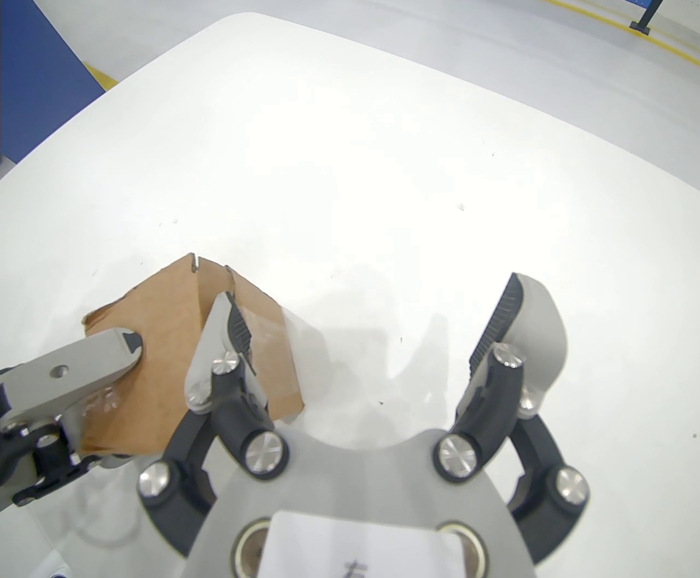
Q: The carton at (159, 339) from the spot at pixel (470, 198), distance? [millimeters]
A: Approx. 264 mm.
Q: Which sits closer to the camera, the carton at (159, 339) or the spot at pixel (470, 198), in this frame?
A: The carton at (159, 339).
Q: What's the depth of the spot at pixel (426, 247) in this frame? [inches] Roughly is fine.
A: Approx. 9 in.
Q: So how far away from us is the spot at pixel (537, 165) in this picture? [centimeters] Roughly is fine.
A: Approx. 27 cm.
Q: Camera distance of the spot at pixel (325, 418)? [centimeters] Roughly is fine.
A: Approx. 18 cm.
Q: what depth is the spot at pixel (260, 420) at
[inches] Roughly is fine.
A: Approx. 3 in.
